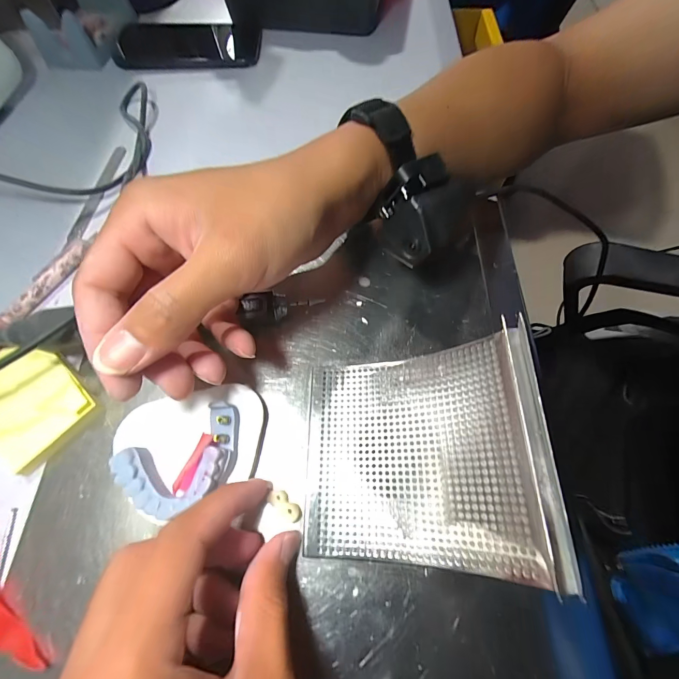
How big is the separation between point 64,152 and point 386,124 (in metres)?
0.40

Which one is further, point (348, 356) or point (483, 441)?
point (348, 356)

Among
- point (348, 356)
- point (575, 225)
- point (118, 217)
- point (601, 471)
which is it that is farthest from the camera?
point (575, 225)

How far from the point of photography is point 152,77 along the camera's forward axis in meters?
0.34

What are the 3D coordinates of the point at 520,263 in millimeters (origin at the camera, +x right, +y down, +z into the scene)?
(663, -278, 1231)

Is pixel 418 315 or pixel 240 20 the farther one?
pixel 240 20

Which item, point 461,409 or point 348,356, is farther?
point 348,356

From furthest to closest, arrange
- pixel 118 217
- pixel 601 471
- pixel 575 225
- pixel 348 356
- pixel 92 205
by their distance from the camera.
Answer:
pixel 575 225, pixel 601 471, pixel 92 205, pixel 348 356, pixel 118 217

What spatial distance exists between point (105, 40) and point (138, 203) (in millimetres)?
369

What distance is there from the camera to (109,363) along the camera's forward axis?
0.13 meters

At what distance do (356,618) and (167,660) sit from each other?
9.0cm

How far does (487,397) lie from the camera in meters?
0.15

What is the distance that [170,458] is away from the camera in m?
0.18

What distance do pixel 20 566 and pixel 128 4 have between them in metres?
0.53

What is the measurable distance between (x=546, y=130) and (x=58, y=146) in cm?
49.1

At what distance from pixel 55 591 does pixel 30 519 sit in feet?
0.13

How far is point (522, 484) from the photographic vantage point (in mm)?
133

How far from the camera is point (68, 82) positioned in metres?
0.35

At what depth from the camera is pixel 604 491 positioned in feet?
1.08

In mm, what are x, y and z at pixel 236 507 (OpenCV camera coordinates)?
(-45, 74, 148)

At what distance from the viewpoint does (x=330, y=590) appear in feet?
0.54

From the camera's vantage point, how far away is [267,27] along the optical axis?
1.193ft

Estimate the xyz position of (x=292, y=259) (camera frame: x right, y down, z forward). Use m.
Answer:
(-0.022, -0.037, 0.156)
